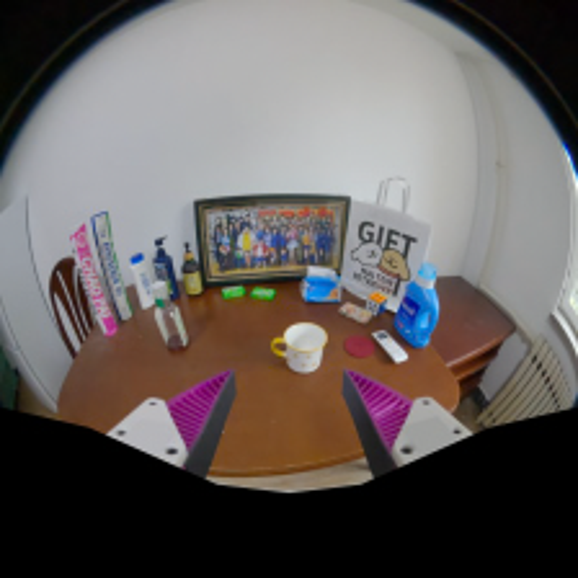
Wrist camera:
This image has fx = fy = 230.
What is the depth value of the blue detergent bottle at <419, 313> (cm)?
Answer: 56.1 centimetres
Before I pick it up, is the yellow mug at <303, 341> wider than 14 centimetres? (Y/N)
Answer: N
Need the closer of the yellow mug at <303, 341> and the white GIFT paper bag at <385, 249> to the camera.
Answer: the yellow mug
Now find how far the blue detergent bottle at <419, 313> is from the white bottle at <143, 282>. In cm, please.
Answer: 89.5 centimetres
